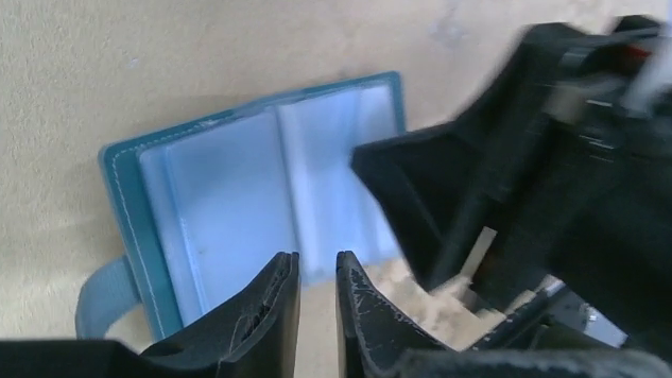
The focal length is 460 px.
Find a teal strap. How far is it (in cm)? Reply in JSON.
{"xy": [107, 296], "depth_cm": 18.0}
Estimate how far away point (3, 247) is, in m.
0.160
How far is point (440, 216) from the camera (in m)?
0.171
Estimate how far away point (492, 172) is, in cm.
13.4
